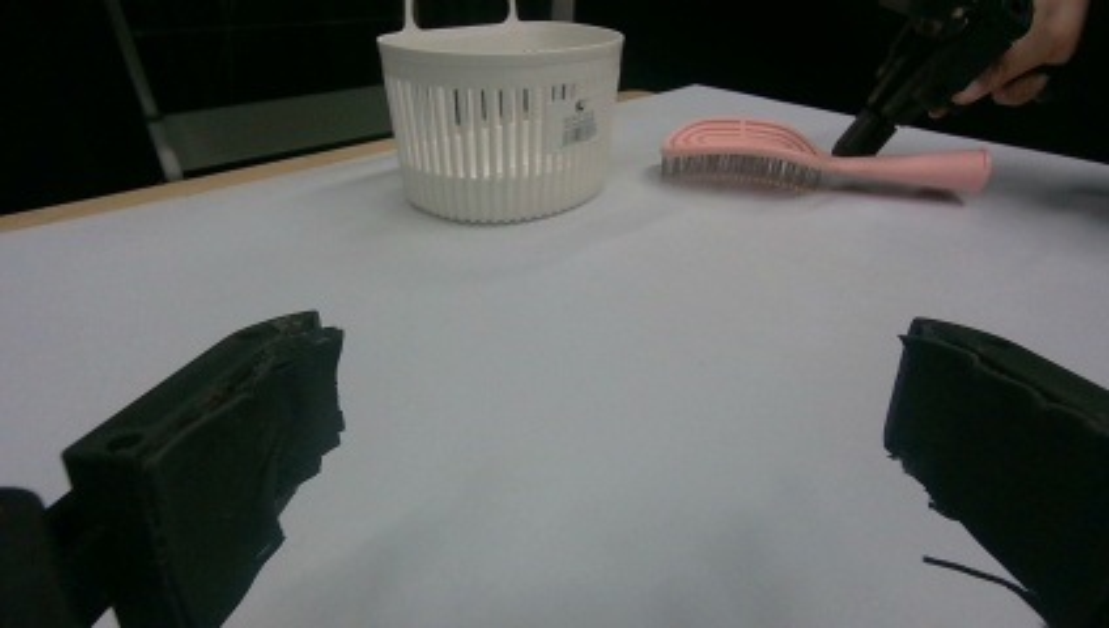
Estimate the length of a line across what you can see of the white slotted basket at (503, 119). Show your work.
True size ≈ 13.9 cm
Opposite edges: (391, 112), (613, 112)
Size in the image = 613 - 391 = 222 px
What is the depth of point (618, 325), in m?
0.270
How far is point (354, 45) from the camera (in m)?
1.776
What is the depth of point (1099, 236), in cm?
36.3
